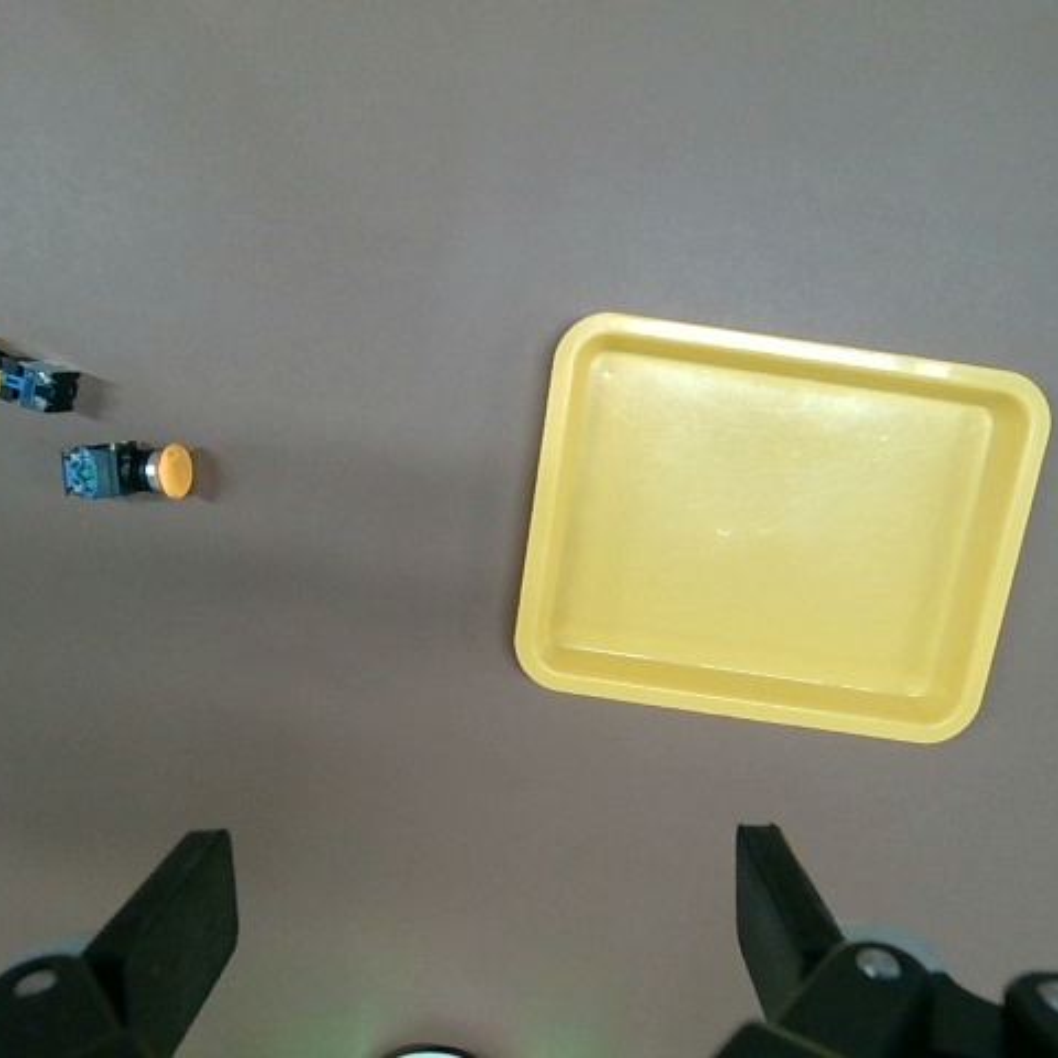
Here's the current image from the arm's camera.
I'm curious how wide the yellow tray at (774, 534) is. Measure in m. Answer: 0.334 metres
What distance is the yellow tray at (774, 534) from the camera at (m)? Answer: Somewhere near 0.610 metres.
